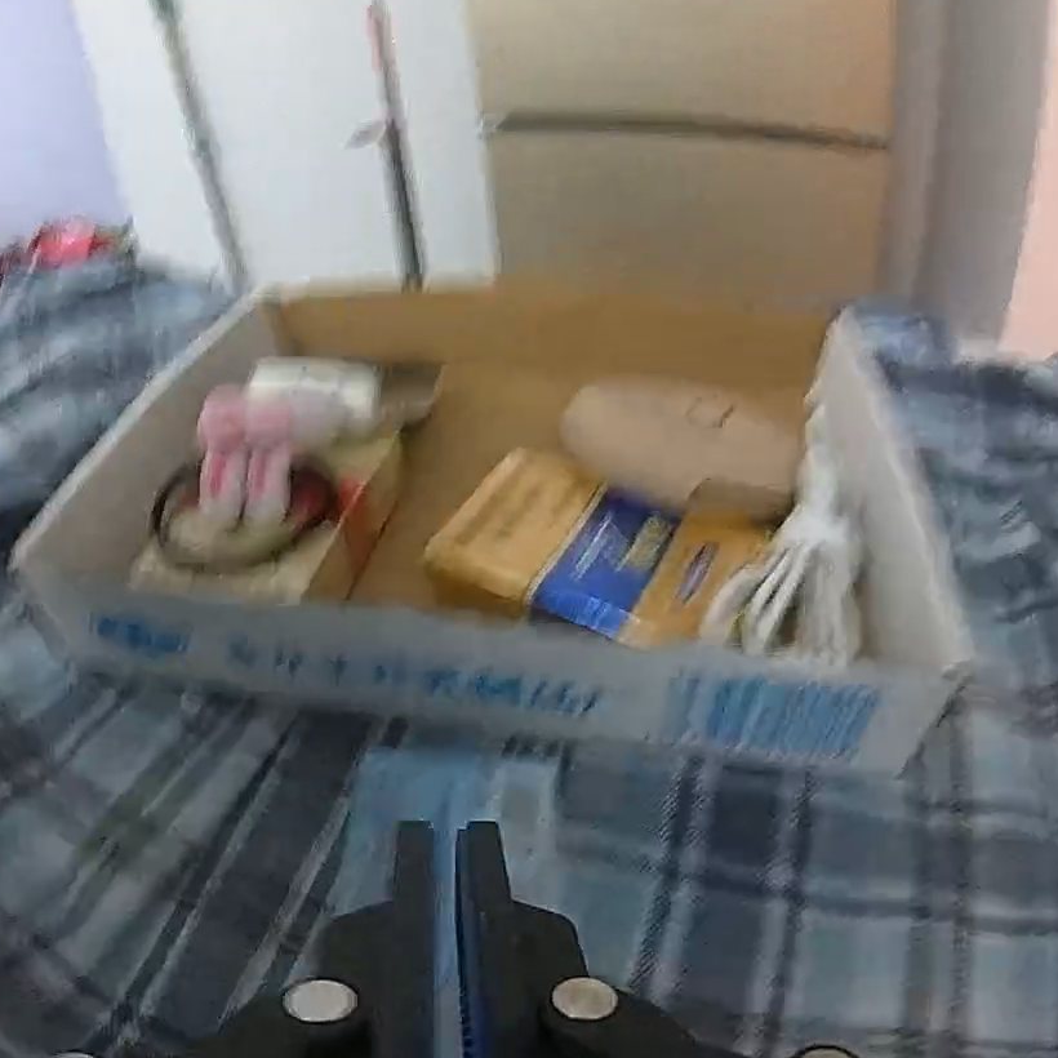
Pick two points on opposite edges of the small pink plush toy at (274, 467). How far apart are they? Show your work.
Real size ≈ 3.9 cm
Edge pixels: (274, 392), (274, 527)
Size in pixels = 527 - 392 = 135 px
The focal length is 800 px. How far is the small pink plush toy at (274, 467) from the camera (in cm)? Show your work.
Distance = focal length · real size / size in pixels = 800 · 3.9 / 135 = 23.1 cm
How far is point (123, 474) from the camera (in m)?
0.243
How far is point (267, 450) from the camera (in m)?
0.217
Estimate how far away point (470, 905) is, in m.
0.099
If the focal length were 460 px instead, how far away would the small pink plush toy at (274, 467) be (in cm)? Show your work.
Distance = focal length · real size / size in pixels = 460 · 3.9 / 135 = 13.3 cm
